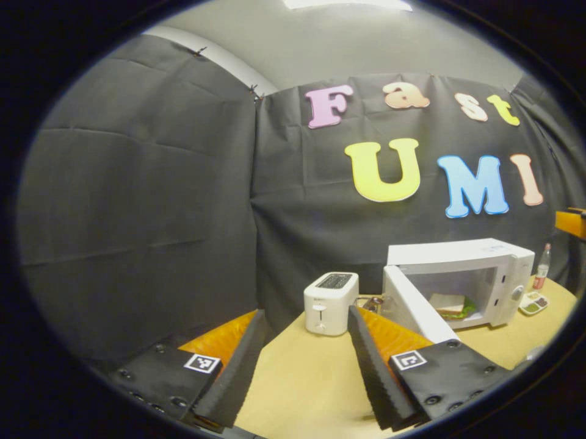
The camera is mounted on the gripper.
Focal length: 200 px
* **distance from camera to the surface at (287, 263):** 95.8 cm
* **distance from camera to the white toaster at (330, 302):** 48.9 cm
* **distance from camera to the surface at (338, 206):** 86.4 cm
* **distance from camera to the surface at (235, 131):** 97.5 cm
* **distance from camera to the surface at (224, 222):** 84.4 cm
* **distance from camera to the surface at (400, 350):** 6.5 cm
